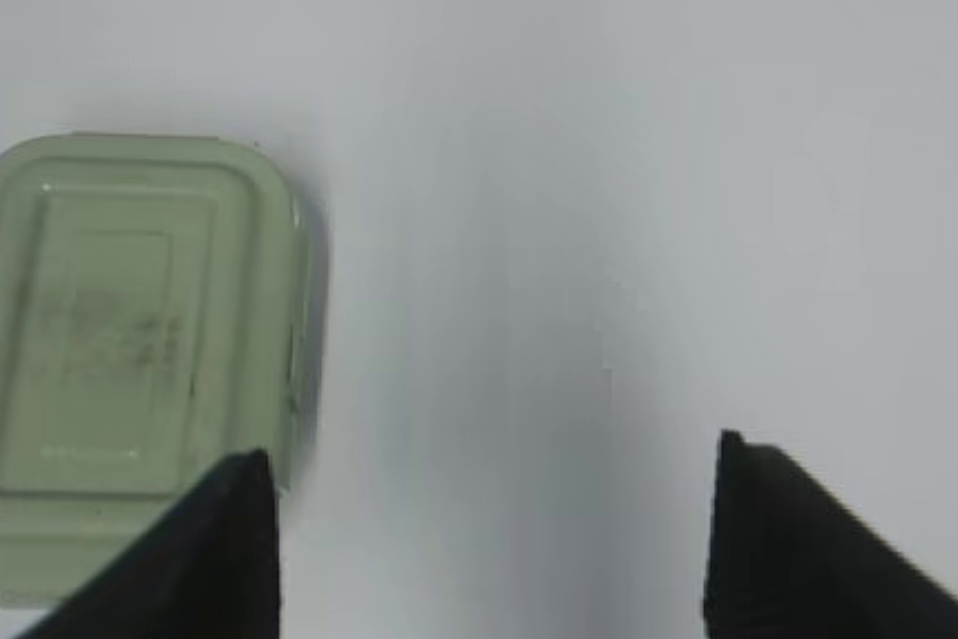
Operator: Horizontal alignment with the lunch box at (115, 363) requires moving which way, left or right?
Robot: left
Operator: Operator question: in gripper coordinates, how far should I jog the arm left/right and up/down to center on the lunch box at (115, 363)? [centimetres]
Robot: left by 11 cm / down by 8 cm
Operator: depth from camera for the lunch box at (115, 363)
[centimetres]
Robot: 32 cm
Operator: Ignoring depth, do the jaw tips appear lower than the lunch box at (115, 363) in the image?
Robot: yes
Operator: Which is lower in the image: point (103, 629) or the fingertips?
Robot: point (103, 629)
